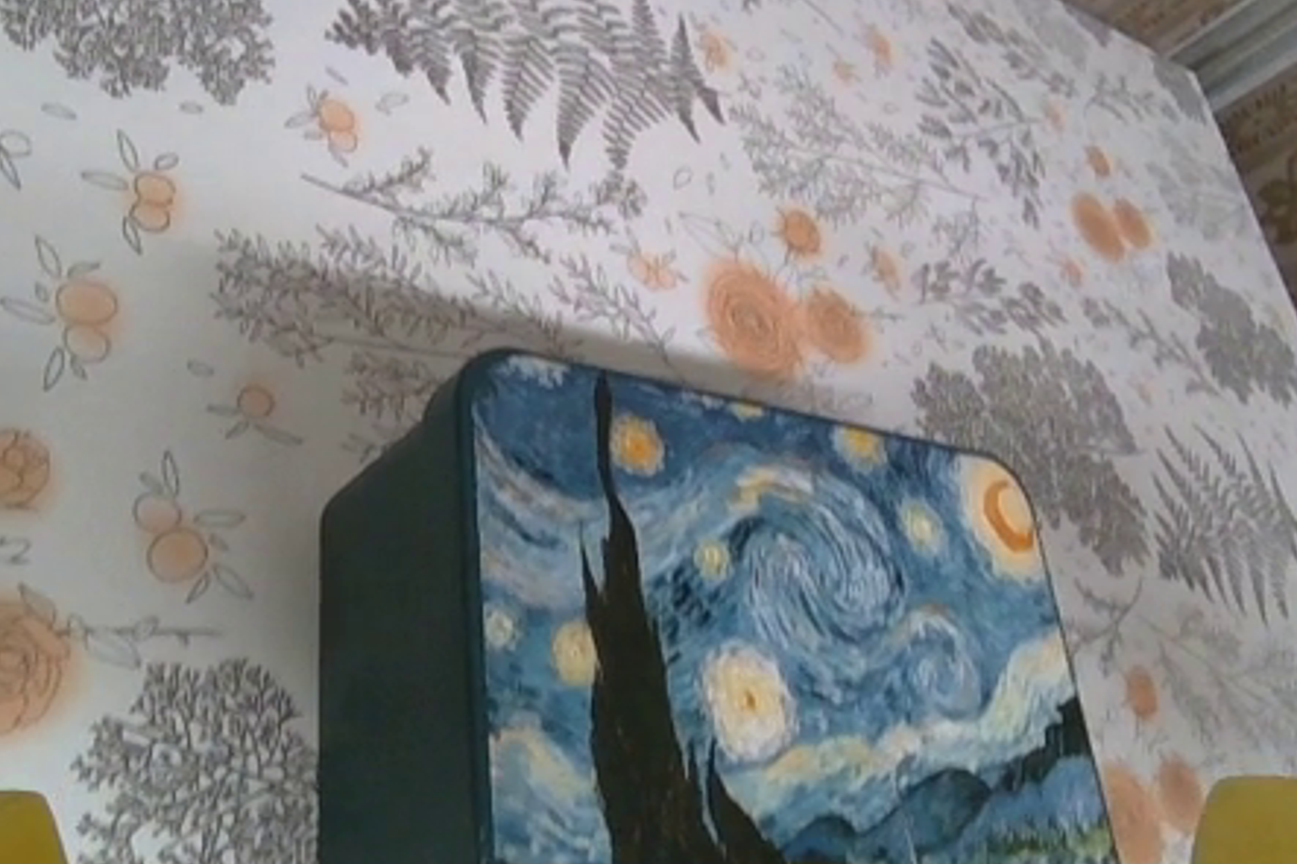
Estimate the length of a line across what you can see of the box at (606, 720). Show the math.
Physical size: about 18.3 cm
Edge pixels: (319, 718), (1083, 725)
Apparent size = sqrt((1083 - 319)^2 + (725 - 718)^2) = 764 px
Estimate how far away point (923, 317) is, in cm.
45.2
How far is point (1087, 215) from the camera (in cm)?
57.9
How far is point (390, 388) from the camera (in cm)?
29.4
